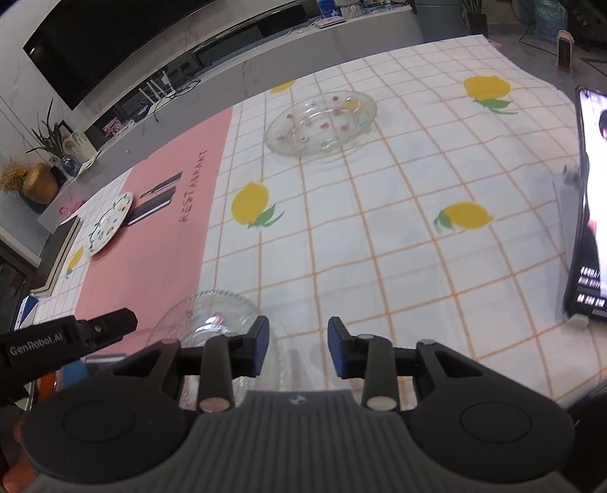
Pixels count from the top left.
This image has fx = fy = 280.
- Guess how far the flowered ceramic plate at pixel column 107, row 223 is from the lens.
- around 0.451 m
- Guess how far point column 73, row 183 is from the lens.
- around 1.530 m
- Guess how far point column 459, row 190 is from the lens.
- around 0.218 m
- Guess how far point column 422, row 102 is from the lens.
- around 0.302 m
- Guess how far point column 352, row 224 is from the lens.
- around 0.243 m
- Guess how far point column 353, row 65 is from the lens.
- around 0.427 m
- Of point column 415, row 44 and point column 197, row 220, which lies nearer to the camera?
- point column 197, row 220
